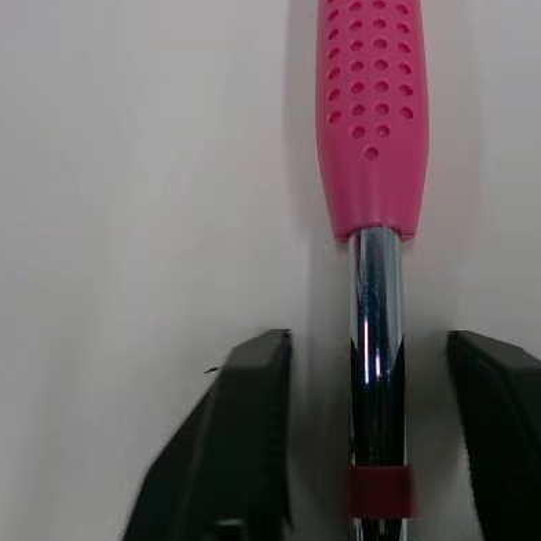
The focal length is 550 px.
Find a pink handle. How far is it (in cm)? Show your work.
Location: (372, 106)
Opposite edges: (317, 101), (426, 101)
Span in pixels = 426 - 317 = 109 px
Physical span ~ 2.0 cm
Distance from the camera = focal length * physical span / span in pixels = 550 * 2.0 / 109 = 10.1 cm
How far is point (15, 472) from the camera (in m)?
0.09
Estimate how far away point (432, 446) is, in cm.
9.4
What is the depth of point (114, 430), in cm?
9.5
